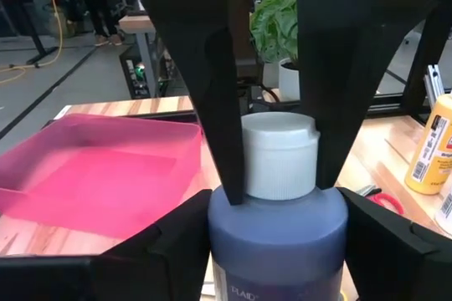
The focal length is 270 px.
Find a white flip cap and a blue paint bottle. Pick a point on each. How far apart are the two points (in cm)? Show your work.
White flip cap: at (280, 135), depth ≈ 7.7 cm
Blue paint bottle: at (277, 234), depth ≈ 7.7 cm
Offset across the image ≈ 2.8 cm
Depth offset = 7.7 − 7.7 = 0.0 cm
Distance = √(offset across the image² + depth offset²) = √(2.8² + 0.0²) = 2.8 cm
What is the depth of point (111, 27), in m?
3.803
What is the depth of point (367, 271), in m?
0.079
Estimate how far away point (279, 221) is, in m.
0.080
